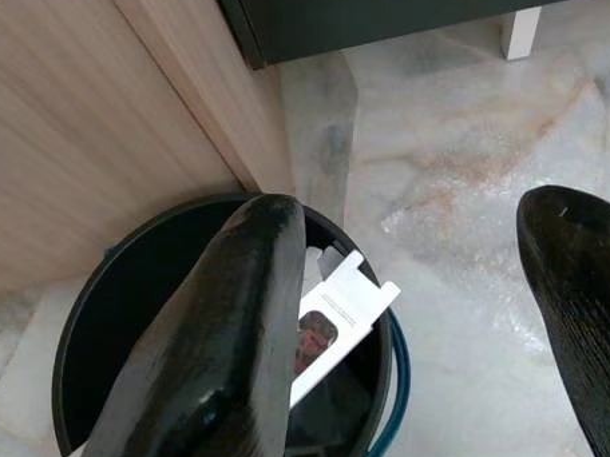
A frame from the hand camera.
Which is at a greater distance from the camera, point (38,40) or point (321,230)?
point (321,230)
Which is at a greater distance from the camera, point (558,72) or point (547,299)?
point (558,72)
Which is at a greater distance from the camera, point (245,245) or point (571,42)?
point (571,42)
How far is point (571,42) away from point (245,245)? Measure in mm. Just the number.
935
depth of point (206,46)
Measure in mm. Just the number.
505
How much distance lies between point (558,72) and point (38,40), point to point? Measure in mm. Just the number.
750
